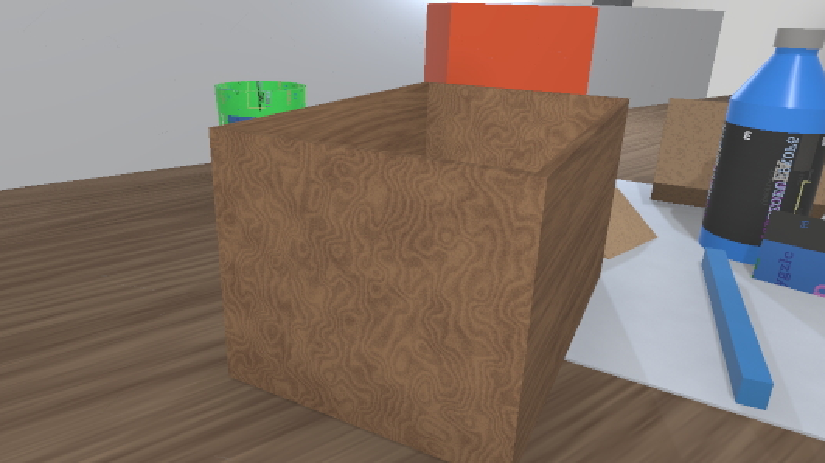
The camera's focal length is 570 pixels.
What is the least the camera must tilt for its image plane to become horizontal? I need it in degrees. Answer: 69
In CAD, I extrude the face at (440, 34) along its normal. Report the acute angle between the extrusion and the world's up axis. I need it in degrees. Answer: 90
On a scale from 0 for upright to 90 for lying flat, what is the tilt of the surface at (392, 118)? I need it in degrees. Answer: 0
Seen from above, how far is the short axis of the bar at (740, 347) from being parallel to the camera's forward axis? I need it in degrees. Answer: 70
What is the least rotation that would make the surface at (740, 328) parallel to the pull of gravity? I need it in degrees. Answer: 90
